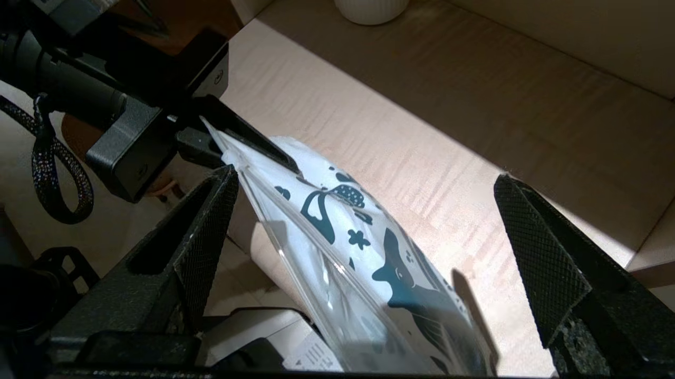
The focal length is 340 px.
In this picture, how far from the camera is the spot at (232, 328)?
81.4 centimetres.
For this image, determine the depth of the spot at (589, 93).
31.6 centimetres.
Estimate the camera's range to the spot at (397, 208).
30.6 centimetres.
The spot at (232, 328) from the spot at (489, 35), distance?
79.4 centimetres.
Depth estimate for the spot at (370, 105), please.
35.3 centimetres.
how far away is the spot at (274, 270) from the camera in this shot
31.4 centimetres.
